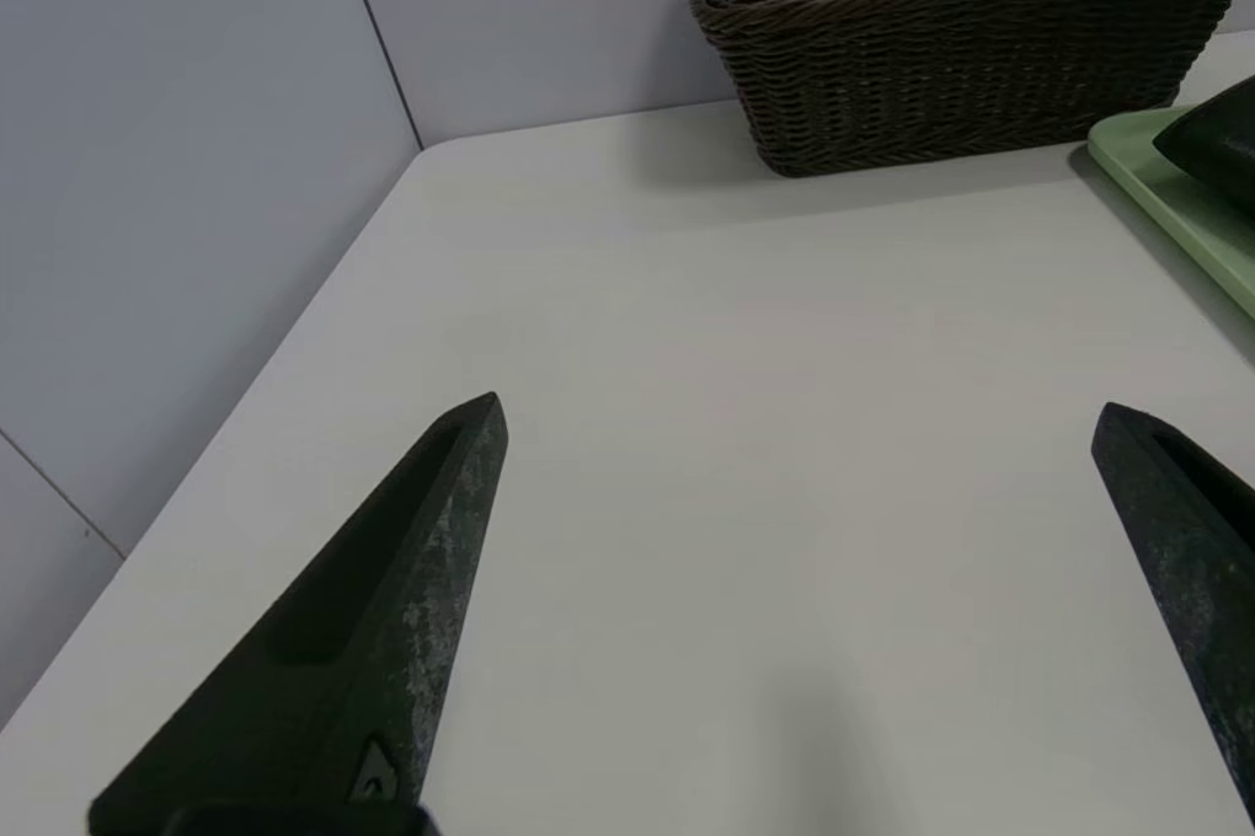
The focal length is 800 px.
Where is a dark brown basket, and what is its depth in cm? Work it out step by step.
Pixel: (957, 80)
Edges: (736, 89), (1178, 89)
Span in pixels = 1178 - 736 = 442 px
Actual span ≈ 24.6 cm
Distance = focal length * actual span / span in pixels = 800 * 24.6 / 442 = 44.5 cm
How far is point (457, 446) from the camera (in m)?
0.11
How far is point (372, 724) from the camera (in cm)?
7.5
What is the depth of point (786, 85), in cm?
41.6
